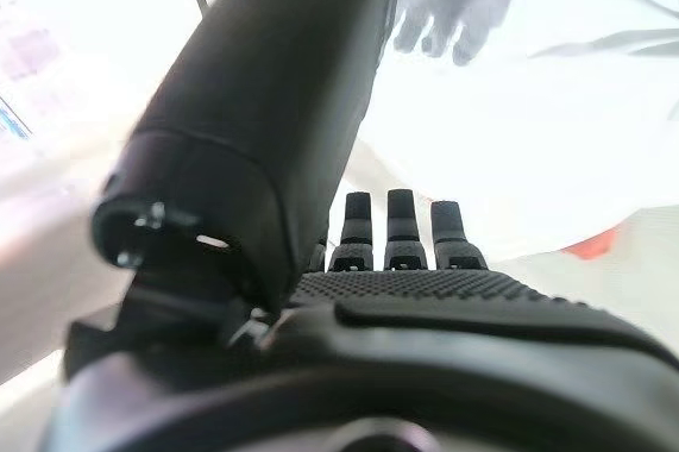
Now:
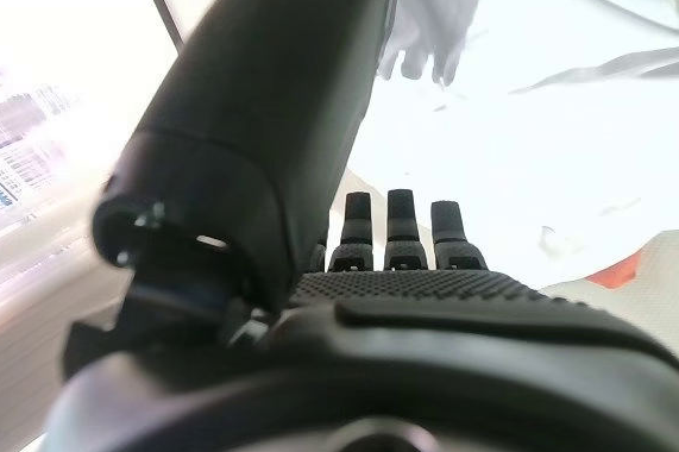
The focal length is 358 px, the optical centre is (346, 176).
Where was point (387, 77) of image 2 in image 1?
[394, 41]
